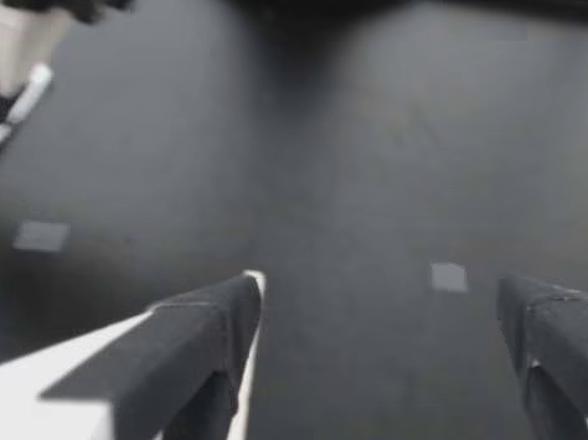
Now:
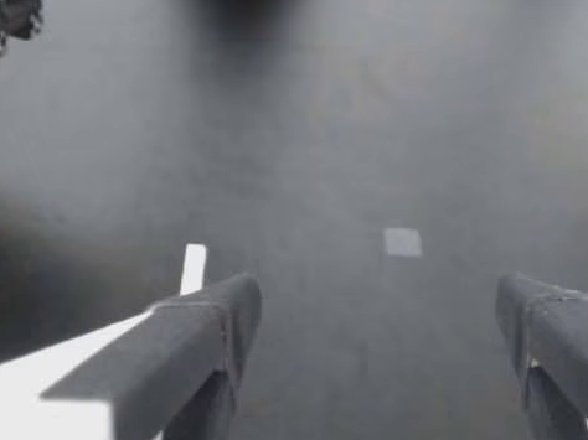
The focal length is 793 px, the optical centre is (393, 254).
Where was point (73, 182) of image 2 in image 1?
[140, 209]
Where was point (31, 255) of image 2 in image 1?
[99, 275]
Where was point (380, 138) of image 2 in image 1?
[428, 177]
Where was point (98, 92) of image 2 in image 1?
[165, 125]
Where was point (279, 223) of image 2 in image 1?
[331, 255]
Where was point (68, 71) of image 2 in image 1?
[138, 104]
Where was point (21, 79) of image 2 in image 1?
[94, 111]
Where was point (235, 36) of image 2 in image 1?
[293, 77]
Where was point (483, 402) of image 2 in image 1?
[522, 434]
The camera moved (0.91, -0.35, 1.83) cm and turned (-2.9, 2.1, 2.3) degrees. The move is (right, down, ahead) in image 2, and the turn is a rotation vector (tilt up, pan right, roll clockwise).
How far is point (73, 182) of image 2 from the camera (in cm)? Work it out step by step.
Match in image 1: (140, 209)
Lens distortion: small
Corrected for the turn = (140, 209) rotated by (2.9, -2.1, -2.3) degrees = (104, 179)
Parallax in x = 104 - 73 = 31 px
Pixels from centre = 104 - 393 = -289 px
Depth = (focal length * move right - pixels from centre * move ahead) / parallax = (793 * 0.91 - (-289) * 1.83) / 31 = (721.63 - (-528.87)) / 31 = 1250.5 / 31 = 40.3 cm
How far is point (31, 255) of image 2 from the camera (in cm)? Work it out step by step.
Match in image 1: (99, 275)
Lens distortion: small
Corrected for the turn = (99, 275) rotated by (2.9, -2.1, -2.3) degrees = (66, 247)
Parallax in x = 66 - 31 = 35 px
Pixels from centre = 66 - 393 = -327 px
Depth = (focal length * move right - pixels from centre * move ahead) / parallax = (793 * 0.91 - (-327) * 1.83) / 35 = (721.63 - (-598.41)) / 35 = 1320.04 / 35 = 37.7 cm
